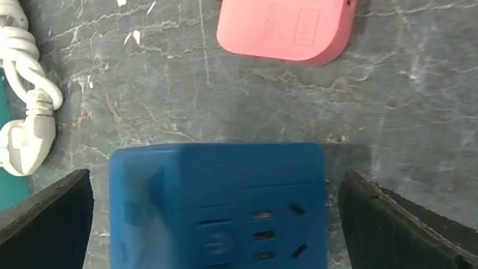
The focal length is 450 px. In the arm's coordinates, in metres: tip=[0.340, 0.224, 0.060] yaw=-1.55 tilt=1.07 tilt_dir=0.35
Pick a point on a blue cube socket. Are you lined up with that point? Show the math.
Blue cube socket: at (220, 268)
Going straight down, the gripper lands at: (215, 177)
Gap right in the picture ≈ 0.007 m
Gap up in the picture ≈ -0.026 m
Picture right, in the arm's axes = (cos(yaw), sin(yaw)) = (cos(-1.55), sin(-1.55)) = (0.021, -1.000)
Picture up, in the arm's axes = (-sin(yaw), cos(yaw)) = (1.000, 0.021)
Move = gap right · picture right + gap up · picture up = 0.007 · (0.021, -1.000) + (-0.026) · (1.000, 0.021) = (-0.026, -0.008) m
Target = tip + move = (0.340, 0.224) + (-0.026, -0.008) = (0.314, 0.216) m
Length of the move = √((-0.026)² + (-0.008)²) = 0.027 m
Lined up (within 0.02 m)? 0.027 ≥ 0.02, so no
